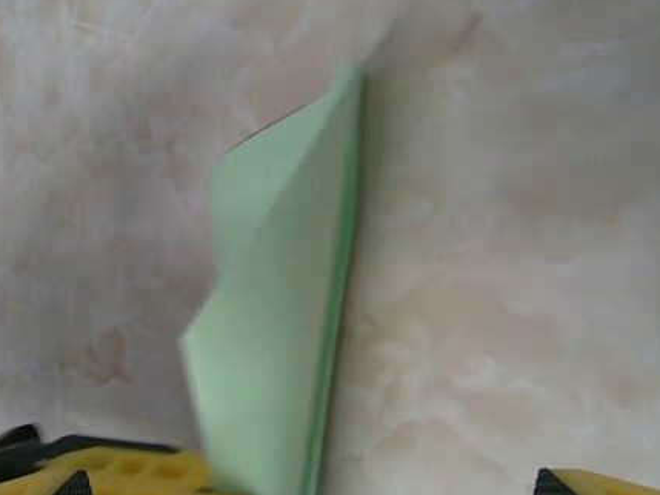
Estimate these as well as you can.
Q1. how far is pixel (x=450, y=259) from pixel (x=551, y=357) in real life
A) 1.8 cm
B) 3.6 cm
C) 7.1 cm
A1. B) 3.6 cm

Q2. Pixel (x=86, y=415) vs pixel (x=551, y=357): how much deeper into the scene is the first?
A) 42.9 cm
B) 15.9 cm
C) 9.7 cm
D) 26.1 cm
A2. B) 15.9 cm

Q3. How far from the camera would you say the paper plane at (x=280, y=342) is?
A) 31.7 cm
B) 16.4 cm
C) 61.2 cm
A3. B) 16.4 cm

